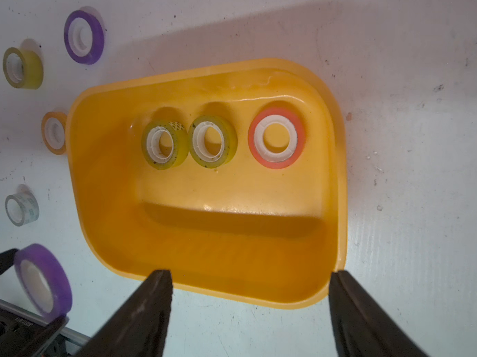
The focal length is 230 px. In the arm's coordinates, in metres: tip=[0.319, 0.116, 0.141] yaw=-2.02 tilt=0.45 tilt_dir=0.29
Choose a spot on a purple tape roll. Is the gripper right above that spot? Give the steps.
Purple tape roll: at (81, 26)
Going straight down, the gripper lands at: (302, 193)
Offset right in the picture: about -0.260 m
Offset up in the picture: about 0.163 m
Picture right, in the arm's axes = (cos(yaw), sin(yaw)) = (cos(-2.02), sin(-2.02)) = (-0.434, -0.901)
Picture up, in the arm's axes = (-sin(yaw), cos(yaw)) = (0.901, -0.434)
Move = offset right * picture right + offset up * picture up = -0.260 * (-0.434, -0.901) + 0.163 * (0.901, -0.434) = (0.260, 0.164) m
Goal = tip + move = (0.319, 0.116) + (0.260, 0.164) = (0.579, 0.280) m
Distance to move = sqrt(0.260^2 + 0.164^2) = 0.307 m
Lined up (within 0.02 m)? 0.307 >= 0.02, so no
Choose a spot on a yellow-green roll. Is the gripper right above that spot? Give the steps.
Yellow-green roll: at (161, 161)
Going straight down, the gripper lands at: (302, 193)
Offset right in the picture: about -0.145 m
Offset up in the picture: about 0.023 m
Picture right, in the arm's axes = (cos(yaw), sin(yaw)) = (cos(-2.02), sin(-2.02)) = (-0.434, -0.901)
Picture up, in the arm's axes = (-sin(yaw), cos(yaw)) = (0.901, -0.434)
Move = offset right * picture right + offset up * picture up = -0.145 * (-0.434, -0.901) + 0.023 * (0.901, -0.434) = (0.084, 0.121) m
Goal = tip + move = (0.319, 0.116) + (0.084, 0.121) = (0.403, 0.237) m
Distance to move = sqrt(0.084^2 + 0.121^2) = 0.147 m
Lined up (within 0.02 m)? 0.147 >= 0.02, so no
